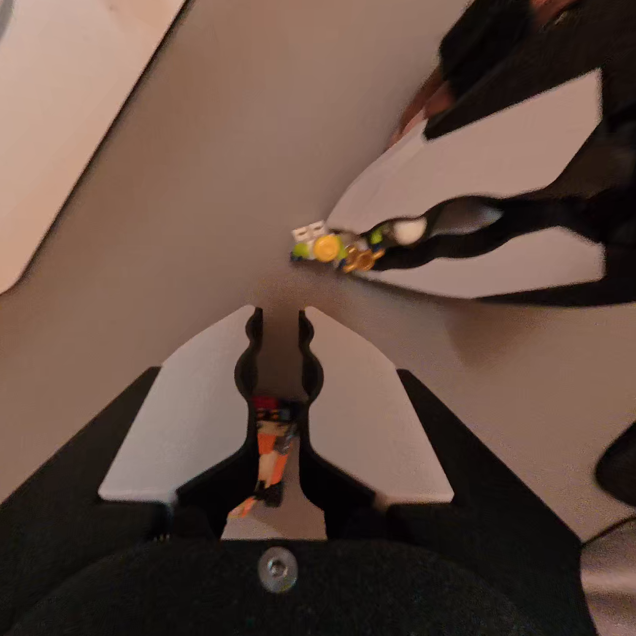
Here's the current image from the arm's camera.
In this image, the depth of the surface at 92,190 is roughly 14.3 cm.
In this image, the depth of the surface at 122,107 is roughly 13.5 cm.
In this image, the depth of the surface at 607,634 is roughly 32.5 cm.
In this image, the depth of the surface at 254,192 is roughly 16.0 cm.
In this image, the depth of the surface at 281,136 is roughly 15.4 cm.
